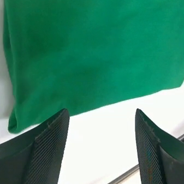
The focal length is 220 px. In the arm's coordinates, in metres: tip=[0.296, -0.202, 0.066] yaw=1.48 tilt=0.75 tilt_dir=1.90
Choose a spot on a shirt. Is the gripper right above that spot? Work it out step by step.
Shirt: at (98, 31)
Spot straight below the gripper: (65, 83)
Error right in the image ~ 0.035 m
Error up in the image ~ 0.036 m
Image right, in the arm's axes = (cos(yaw), sin(yaw)) = (cos(1.48), sin(1.48)) = (0.091, 0.996)
Image up, in the arm's axes = (-sin(yaw), cos(yaw)) = (-0.996, 0.091)
Move = error right * image right + error up * image up = 0.035 * (0.091, 0.996) + 0.036 * (-0.996, 0.091) = (-0.033, 0.038) m
Target = tip + move = (0.296, -0.202) + (-0.033, 0.038) = (0.263, -0.164) m
Length of the move = sqrt((-0.033)**2 + 0.038**2) = 0.050 m
Lined up (within 0.02 m)? 0.050 >= 0.02, so no
